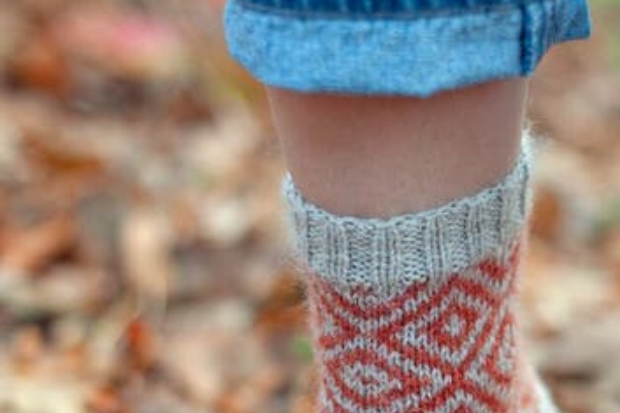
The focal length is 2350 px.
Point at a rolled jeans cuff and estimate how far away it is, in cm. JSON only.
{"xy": [401, 25], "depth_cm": 75.8}
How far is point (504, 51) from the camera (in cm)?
78.1
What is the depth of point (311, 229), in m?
0.840
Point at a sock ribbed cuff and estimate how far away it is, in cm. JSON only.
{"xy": [410, 236], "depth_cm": 82.9}
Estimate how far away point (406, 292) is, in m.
0.851
